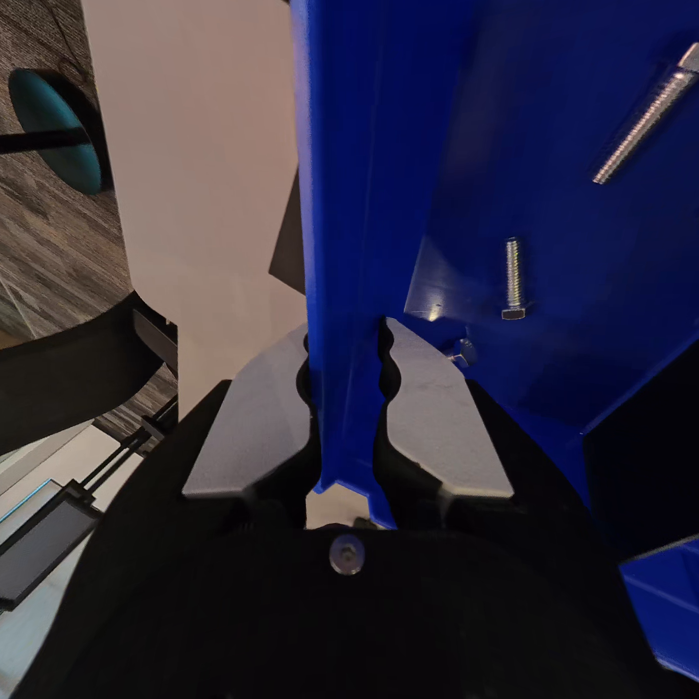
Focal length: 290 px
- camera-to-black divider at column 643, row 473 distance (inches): 5
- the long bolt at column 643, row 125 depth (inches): 4
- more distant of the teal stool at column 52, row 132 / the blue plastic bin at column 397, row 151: teal stool
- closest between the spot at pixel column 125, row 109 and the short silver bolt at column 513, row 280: short silver bolt at column 513, row 280
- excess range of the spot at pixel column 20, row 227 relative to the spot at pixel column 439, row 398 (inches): 64
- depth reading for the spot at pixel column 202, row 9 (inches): 5
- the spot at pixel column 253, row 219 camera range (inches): 8
